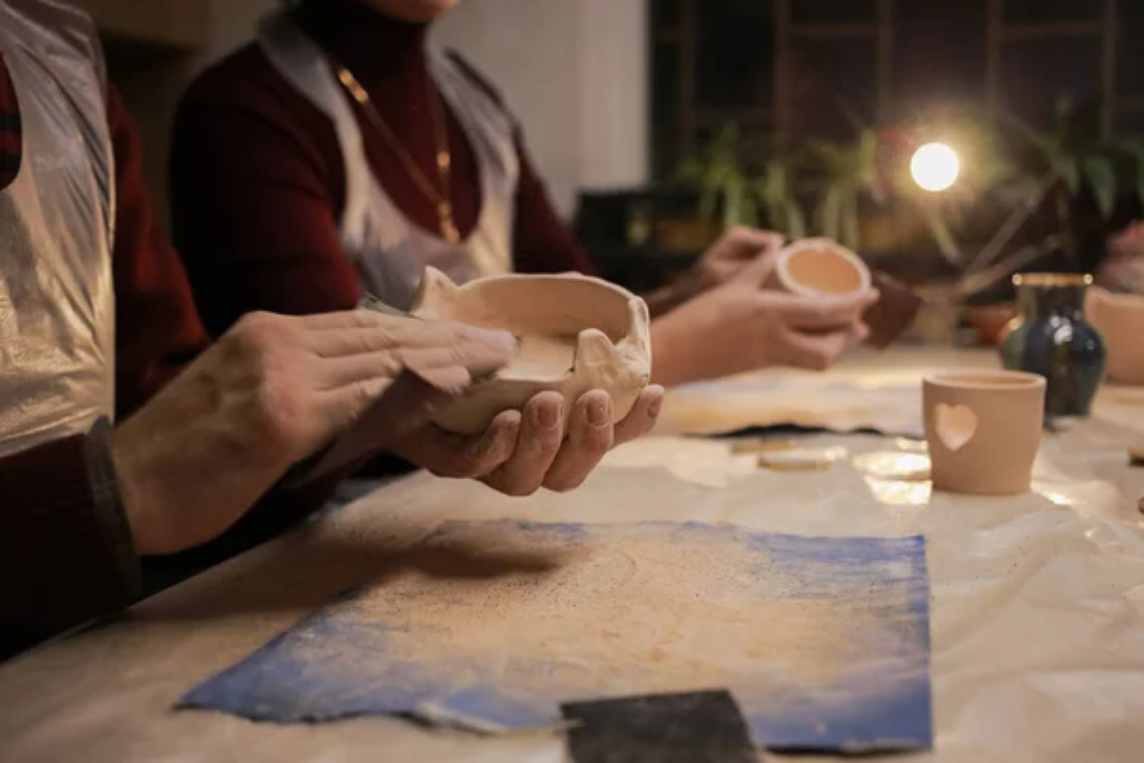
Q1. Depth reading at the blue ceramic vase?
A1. 4.2 feet

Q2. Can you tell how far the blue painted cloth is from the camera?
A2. 2.7 feet

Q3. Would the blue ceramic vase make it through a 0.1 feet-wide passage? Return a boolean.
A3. False

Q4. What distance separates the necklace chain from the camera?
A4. 5.1 feet

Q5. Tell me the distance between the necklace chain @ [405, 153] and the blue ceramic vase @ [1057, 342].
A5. 1.9 feet

